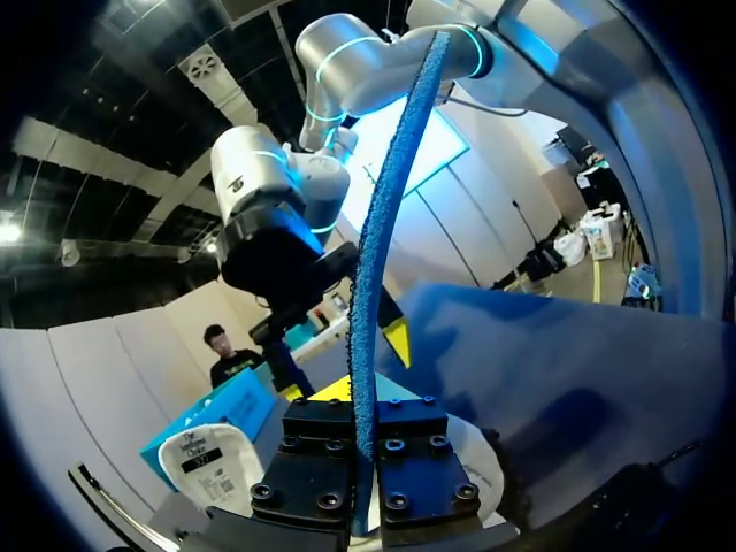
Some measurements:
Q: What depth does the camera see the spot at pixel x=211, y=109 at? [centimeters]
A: 229.4 cm
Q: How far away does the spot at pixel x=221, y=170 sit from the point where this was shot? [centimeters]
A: 23.6 cm
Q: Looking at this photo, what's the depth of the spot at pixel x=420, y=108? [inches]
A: 2.1 in
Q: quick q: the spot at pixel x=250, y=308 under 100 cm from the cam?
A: no
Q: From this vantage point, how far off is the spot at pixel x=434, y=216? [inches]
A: 82.1 in
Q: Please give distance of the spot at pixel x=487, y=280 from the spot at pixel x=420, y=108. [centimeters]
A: 237.0 cm
